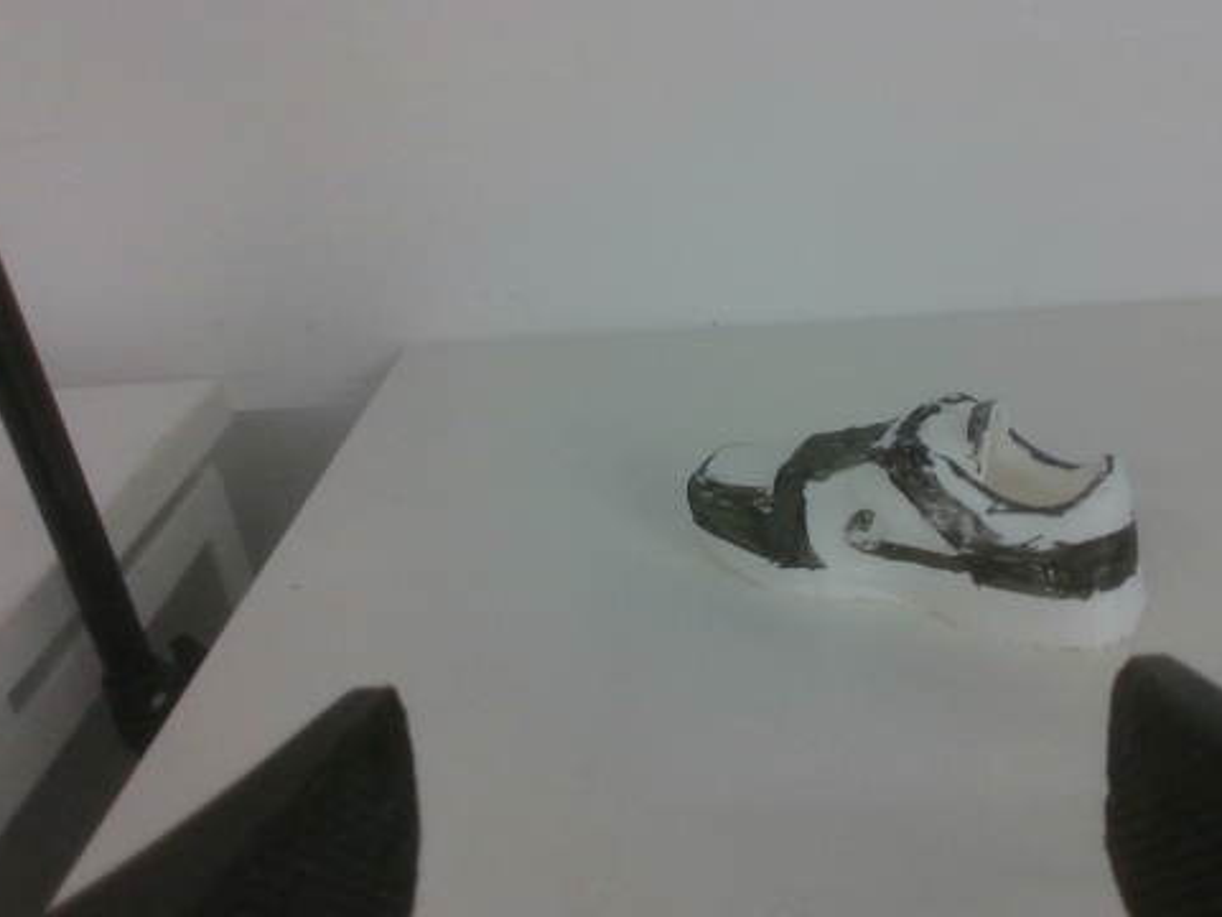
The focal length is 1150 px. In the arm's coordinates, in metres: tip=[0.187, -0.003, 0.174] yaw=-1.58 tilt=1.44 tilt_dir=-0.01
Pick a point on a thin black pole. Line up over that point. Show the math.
Thin black pole: pixel (34, 436)
Where the gripper would land: below the image
Error right in the image ≈ -0.248 m
Error up in the image ≈ 0.268 m
Image right, in the arm's axes = (cos(yaw), sin(yaw)) = (cos(-1.58), sin(-1.58)) = (-0.009, -1.000)
Image up, in the arm's axes = (-sin(yaw), cos(yaw)) = (1.000, -0.009)
Move = error right * image right + error up * image up = -0.248 * (-0.009, -1.000) + 0.268 * (1.000, -0.009) = (0.270, 0.246) m
Target = tip + move = (0.187, -0.003) + (0.270, 0.246) = (0.457, 0.243) m
Length of the move = sqrt(0.270^2 + 0.246^2) = 0.365 m
Lined up before moving (within 0.02 m)? 0.365 >= 0.02, so no
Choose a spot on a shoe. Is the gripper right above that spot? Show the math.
Shoe: pixel (922, 510)
Where the gripper would land: below the image
Error right in the image ≈ 0.055 m
Error up in the image ≈ 0.237 m
Image right, in the arm's axes = (cos(yaw), sin(yaw)) = (cos(-1.58), sin(-1.58)) = (-0.009, -1.000)
Image up, in the arm's axes = (-sin(yaw), cos(yaw)) = (1.000, -0.009)
Move = error right * image right + error up * image up = 0.055 * (-0.009, -1.000) + 0.237 * (1.000, -0.009) = (0.237, -0.057) m
Target = tip + move = (0.187, -0.003) + (0.237, -0.057) = (0.424, -0.060) m
Length of the move = sqrt(0.237^2 + (-0.057)^2) = 0.244 m
Lined up (within 0.02 m)? 0.244 >= 0.02, so no
